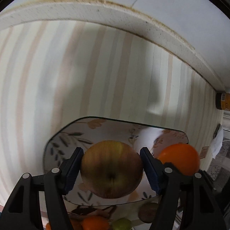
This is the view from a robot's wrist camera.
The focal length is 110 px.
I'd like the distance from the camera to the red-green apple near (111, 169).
8.0 centimetres

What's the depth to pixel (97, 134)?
14.1 centimetres

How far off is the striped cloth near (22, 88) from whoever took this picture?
10.9 centimetres

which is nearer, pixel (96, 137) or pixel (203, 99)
Pixel (96, 137)

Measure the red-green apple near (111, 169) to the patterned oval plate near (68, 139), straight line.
7.4 centimetres

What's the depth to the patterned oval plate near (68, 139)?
12.5 centimetres

